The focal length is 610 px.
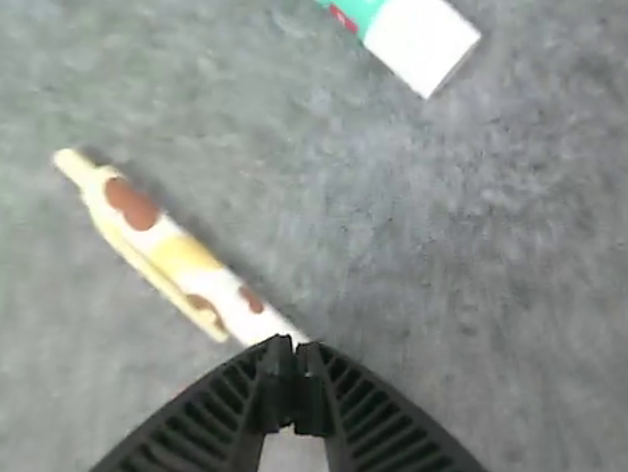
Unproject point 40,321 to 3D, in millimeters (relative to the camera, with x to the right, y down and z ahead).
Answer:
(-72, 22, 161)

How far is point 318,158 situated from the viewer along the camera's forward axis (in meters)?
0.16

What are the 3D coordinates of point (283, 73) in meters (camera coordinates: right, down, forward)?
(-0.008, -0.044, 0.165)

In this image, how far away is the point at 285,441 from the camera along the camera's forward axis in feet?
0.51

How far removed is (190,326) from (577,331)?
0.333 feet

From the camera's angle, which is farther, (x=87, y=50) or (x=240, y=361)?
(x=87, y=50)

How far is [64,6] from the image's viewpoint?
167 mm

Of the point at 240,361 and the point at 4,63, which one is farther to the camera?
the point at 4,63

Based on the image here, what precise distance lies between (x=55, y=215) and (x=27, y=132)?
0.02 meters

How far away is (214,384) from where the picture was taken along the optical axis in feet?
0.38

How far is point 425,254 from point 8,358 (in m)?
0.11

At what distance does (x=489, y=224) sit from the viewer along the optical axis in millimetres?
161

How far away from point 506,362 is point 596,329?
0.03m

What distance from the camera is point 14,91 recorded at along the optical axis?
0.17m

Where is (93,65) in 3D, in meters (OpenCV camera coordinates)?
(-0.059, -0.046, 0.166)

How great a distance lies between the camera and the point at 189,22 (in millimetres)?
166

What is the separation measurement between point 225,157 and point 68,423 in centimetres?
8.0

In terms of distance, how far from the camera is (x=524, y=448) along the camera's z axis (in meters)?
0.16

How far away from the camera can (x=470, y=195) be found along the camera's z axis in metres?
0.16

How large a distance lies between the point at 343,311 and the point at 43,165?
0.291ft
